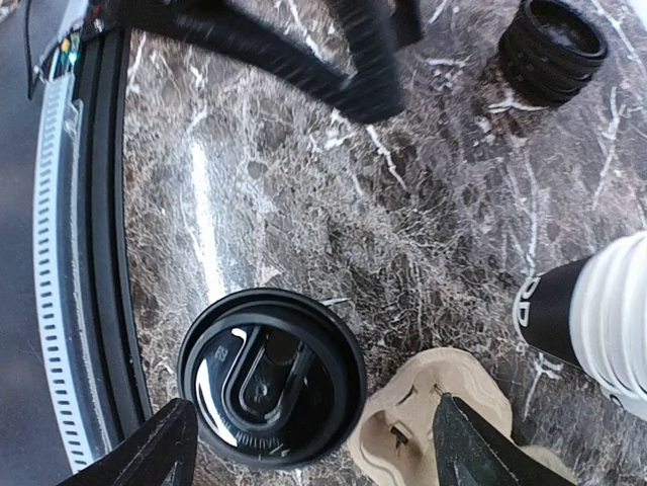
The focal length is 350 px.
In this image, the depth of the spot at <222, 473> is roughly 24.1 cm.
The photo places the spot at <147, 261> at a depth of 27.2 cm.
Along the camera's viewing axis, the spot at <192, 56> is 30.0 cm out.
